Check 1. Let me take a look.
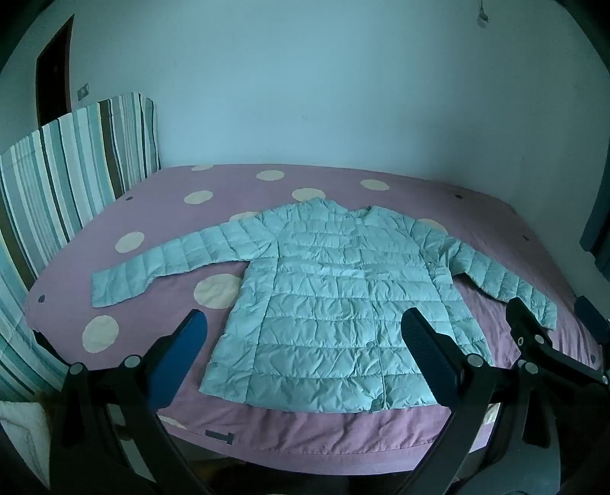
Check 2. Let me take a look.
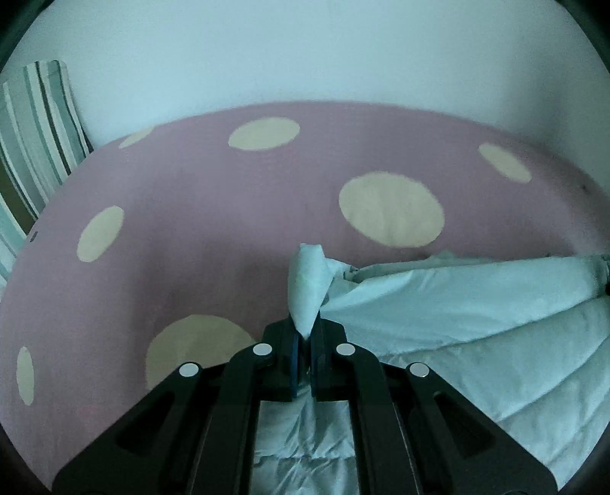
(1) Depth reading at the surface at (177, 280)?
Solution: About 0.16 m.
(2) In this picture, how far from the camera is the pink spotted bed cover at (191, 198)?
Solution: About 0.22 m.
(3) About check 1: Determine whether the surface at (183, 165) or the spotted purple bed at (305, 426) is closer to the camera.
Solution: The spotted purple bed at (305, 426).
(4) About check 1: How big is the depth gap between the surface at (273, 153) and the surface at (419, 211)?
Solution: About 0.28 m.
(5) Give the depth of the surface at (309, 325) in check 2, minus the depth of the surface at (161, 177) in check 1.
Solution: -0.83 m.
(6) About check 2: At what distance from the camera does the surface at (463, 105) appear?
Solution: About 0.35 m.
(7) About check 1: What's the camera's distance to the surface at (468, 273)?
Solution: About 0.44 m.
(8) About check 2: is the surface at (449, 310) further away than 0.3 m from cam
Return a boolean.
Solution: False
